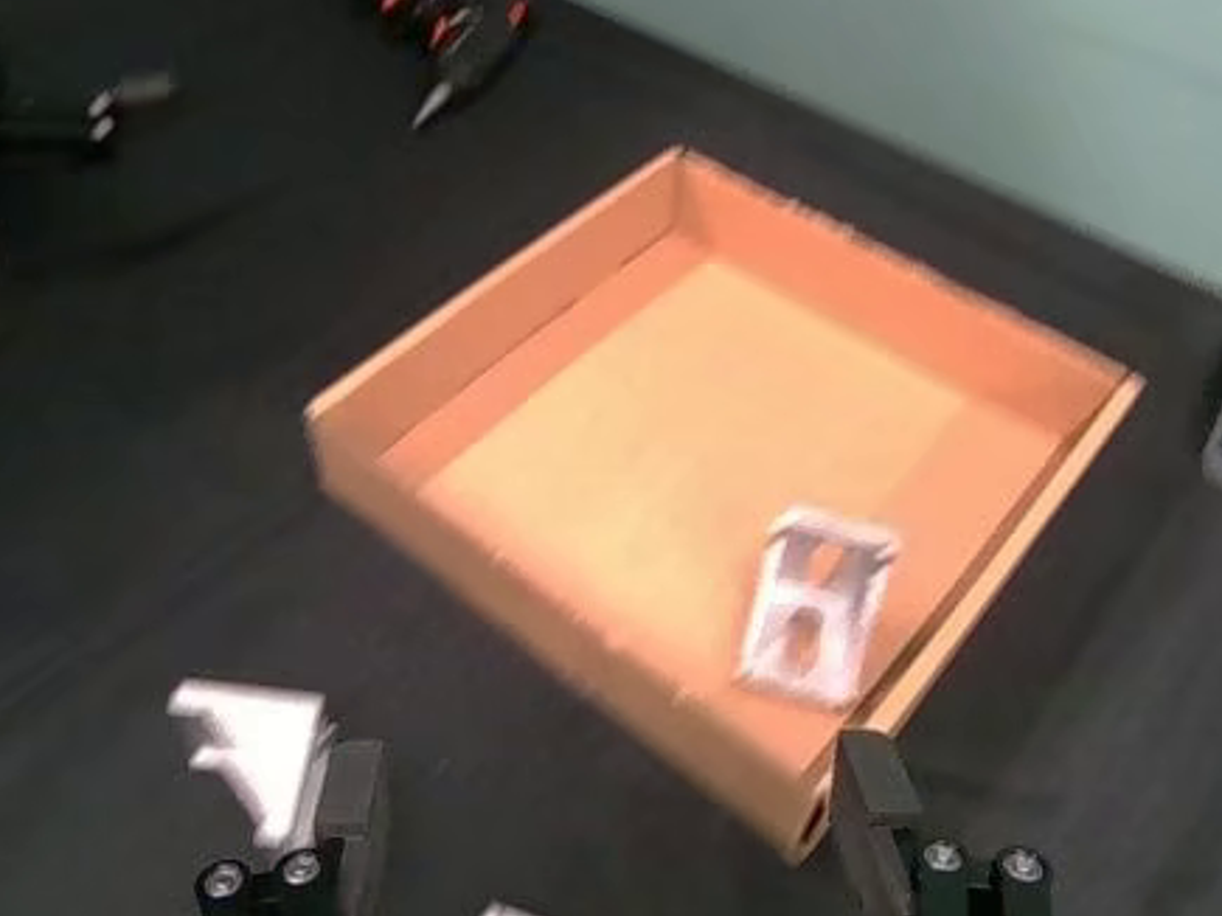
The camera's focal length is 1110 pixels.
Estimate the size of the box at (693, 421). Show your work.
Actual span ≈ 20.2 cm
Edge pixels: (490, 273), (971, 624)
Span in pixels = √((971 − 490)² + (624 − 273)²) = 595 px
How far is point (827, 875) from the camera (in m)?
0.30
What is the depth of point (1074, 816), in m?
0.32
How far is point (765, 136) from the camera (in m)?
0.54
